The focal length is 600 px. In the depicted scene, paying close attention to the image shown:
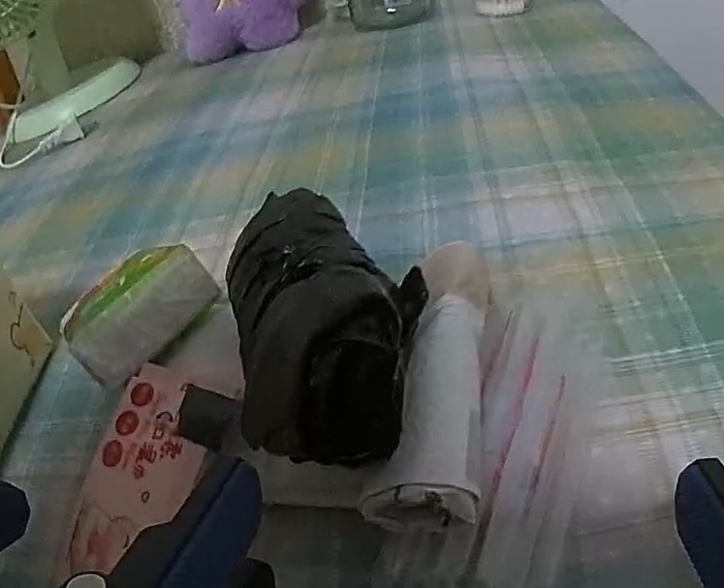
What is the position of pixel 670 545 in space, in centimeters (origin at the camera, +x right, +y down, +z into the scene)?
(7.8, 6.7, 13.1)

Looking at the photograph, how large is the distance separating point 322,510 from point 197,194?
22.7 cm

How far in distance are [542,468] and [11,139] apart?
0.641 metres

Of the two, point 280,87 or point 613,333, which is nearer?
point 613,333

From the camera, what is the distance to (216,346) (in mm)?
195

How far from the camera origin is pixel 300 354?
0.123 meters

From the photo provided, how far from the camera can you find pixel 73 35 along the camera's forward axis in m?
0.656

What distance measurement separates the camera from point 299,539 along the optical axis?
16.2 cm

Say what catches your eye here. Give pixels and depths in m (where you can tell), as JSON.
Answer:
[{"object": "clear plastic packet", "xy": [512, 481]}, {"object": "white roll", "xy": [439, 404], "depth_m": 0.139}]

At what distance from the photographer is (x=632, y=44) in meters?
0.400

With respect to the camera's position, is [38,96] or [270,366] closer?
[270,366]

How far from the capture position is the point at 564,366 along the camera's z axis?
18.4cm

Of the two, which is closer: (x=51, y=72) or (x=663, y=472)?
(x=663, y=472)

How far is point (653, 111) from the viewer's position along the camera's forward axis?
1.005 feet

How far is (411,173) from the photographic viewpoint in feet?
0.986

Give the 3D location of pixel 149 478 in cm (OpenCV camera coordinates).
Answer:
(-6.4, 5.2, 16.2)

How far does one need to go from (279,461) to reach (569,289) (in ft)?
0.400

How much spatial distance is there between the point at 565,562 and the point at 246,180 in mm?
270
